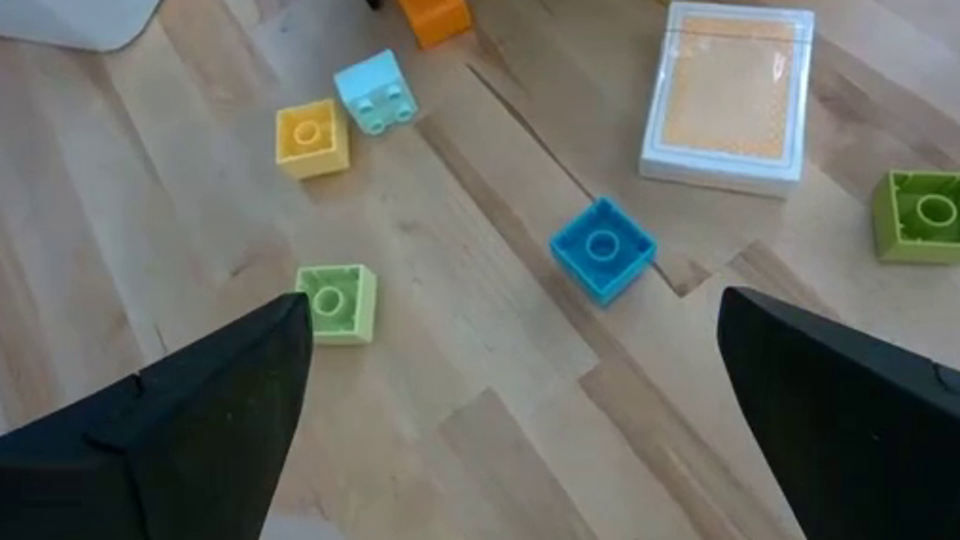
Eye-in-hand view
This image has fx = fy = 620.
<question>Printing this photo line by line beginning at the top, would the blue block at 603,249 start printing earlier than the light-blue block at 375,93?</question>
<answer>no</answer>
<question>Would lifting the green block at 926,203 straight up in the picture leave it on the left side of the image?</question>
<answer>no</answer>
<question>Spin the picture half a turn in its own plane. Which side of the green block at 926,203 is the light-blue block at 375,93 on then, left or right?</question>
<answer>right</answer>
<question>If I put my fingers on the left side of the blue block at 603,249, from the camera's view, are they between the blue block at 603,249 and the yellow block at 313,127?</question>
<answer>yes</answer>
<question>Mirror this picture across its vertical midline: is the yellow block at 313,127 now left or right of centre?</question>
<answer>right</answer>
<question>If a strip of tape covers one side edge of the picture far enough to hide the blue block at 603,249 but not the light-blue block at 375,93, which edge is it on: right or left?</question>
<answer>right</answer>
